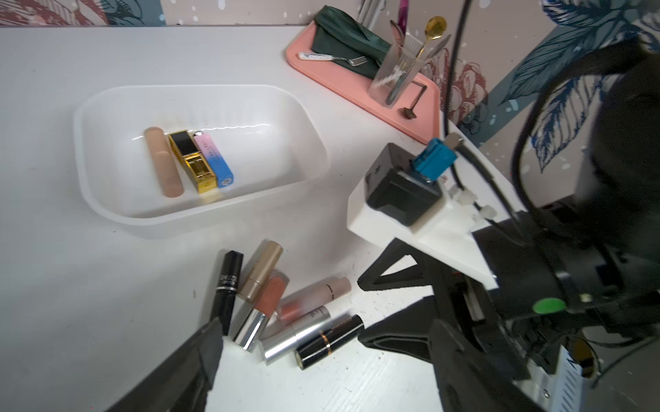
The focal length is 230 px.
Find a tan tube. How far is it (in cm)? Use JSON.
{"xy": [156, 140], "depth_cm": 27.9}
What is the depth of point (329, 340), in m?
0.24
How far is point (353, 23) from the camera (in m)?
0.62
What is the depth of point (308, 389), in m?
0.23
